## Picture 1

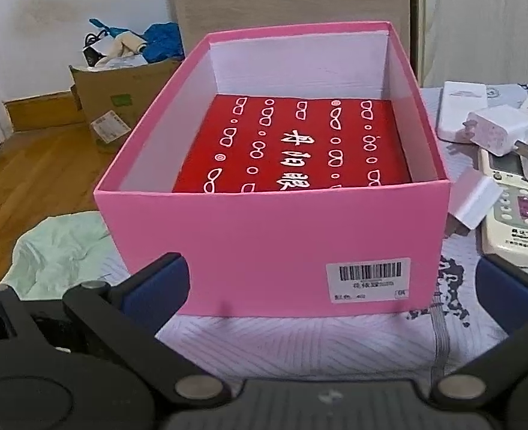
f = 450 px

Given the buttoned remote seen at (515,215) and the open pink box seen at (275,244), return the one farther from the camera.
I'd go with the buttoned remote.
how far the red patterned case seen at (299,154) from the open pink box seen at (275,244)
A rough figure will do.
Around 183 mm.
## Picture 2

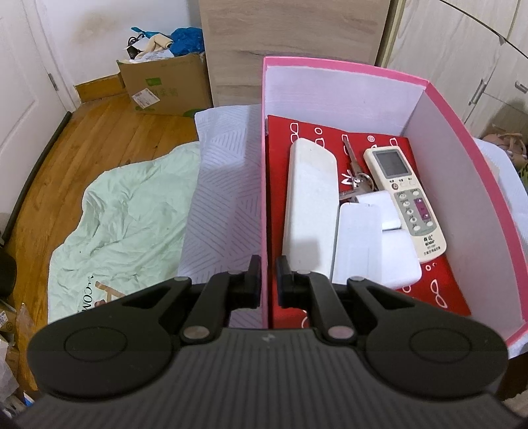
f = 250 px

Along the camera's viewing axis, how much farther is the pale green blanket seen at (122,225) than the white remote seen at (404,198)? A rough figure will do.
356 mm behind.
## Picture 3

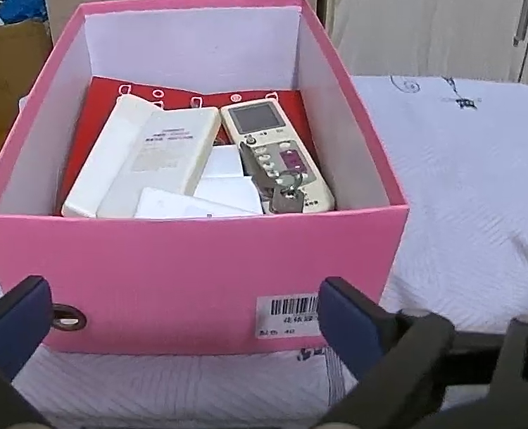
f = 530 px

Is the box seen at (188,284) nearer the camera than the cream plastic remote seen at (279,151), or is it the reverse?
the box
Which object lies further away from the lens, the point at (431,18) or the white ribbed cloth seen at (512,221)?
The point at (431,18).
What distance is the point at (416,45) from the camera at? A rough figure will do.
Its depth is about 850 mm.
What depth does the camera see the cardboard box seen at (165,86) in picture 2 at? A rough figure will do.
Depth: 734 mm.
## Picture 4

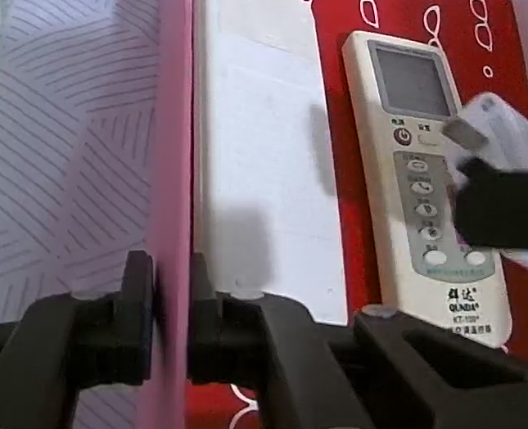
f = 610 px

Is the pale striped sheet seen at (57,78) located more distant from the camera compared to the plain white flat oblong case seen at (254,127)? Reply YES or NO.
YES.
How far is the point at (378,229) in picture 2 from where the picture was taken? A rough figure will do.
The camera is 202 mm from the point at (378,229) in picture 2.
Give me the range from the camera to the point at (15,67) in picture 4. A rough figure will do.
About 253 mm from the camera.
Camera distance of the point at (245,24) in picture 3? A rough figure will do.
About 464 mm.
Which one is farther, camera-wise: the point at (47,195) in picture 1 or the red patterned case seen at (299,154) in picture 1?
That's the point at (47,195) in picture 1.
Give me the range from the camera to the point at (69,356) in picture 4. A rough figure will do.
85 mm from the camera.
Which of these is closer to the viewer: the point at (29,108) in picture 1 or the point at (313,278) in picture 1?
The point at (313,278) in picture 1, I think.
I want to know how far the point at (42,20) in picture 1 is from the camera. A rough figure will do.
I'd say 1229 mm.
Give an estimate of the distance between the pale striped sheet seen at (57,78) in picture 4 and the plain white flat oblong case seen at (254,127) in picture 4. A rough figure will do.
It comes to 99 mm.
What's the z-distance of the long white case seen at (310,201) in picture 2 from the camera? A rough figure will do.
212 mm, roughly.
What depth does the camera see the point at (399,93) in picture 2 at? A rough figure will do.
It's 253 mm away.
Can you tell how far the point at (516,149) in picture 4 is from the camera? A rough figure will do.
Around 152 mm.
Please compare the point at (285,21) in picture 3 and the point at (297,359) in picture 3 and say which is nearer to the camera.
The point at (297,359) in picture 3, by the look of it.
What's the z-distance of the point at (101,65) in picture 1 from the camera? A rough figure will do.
Approximately 1129 mm.
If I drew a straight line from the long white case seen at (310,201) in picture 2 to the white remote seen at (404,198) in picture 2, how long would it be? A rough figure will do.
Just about 115 mm.
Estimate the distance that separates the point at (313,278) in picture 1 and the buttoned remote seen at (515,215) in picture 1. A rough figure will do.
I get 174 mm.
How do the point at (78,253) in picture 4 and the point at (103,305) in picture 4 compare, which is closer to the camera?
Looks like the point at (103,305) in picture 4.
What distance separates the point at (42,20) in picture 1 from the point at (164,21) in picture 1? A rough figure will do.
About 446 mm.
